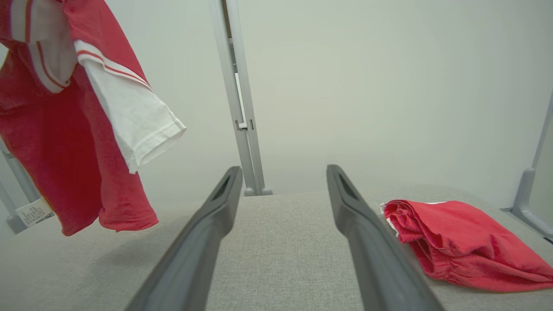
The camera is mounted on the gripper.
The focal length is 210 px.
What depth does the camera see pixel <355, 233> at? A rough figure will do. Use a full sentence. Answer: Relative to the camera, pixel <355, 233> sits at a depth of 0.08 m.
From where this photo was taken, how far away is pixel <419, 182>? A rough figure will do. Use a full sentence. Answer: The distance between the lens and pixel <419, 182> is 0.73 m.
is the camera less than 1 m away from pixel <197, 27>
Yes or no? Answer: Yes.
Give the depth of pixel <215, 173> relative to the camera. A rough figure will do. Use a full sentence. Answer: Measured from the camera, pixel <215, 173> is 0.81 m away.
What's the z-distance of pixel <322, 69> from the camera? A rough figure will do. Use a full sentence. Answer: The distance from the camera to pixel <322, 69> is 0.65 m.
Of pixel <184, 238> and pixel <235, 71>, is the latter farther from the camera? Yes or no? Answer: Yes.
